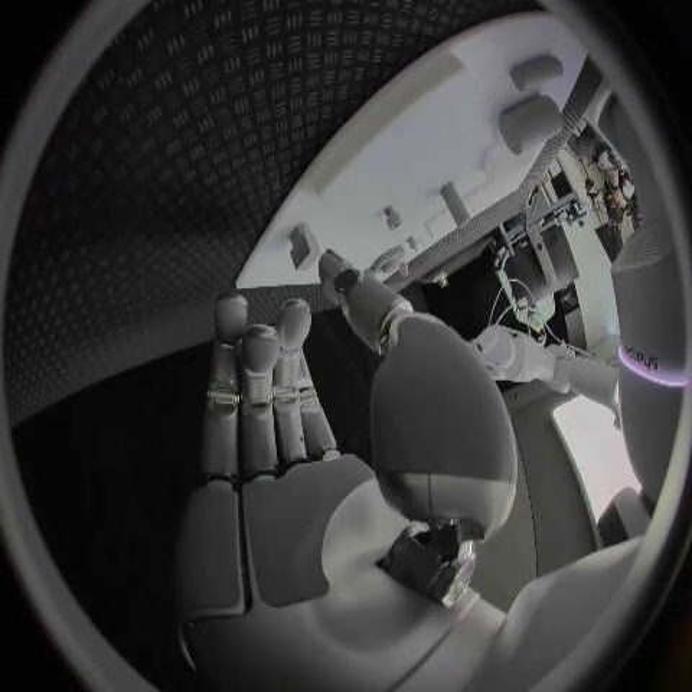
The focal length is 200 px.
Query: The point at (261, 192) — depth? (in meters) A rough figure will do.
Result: ~0.10 m
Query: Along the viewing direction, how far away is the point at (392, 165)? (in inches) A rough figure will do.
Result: ~4 in
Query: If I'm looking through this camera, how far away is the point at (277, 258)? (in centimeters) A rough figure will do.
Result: ~17 cm
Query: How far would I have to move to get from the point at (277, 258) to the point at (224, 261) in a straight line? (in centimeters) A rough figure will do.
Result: ~5 cm
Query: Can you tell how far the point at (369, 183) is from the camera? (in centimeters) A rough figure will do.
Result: ~11 cm
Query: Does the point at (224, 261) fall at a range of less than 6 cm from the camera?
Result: no
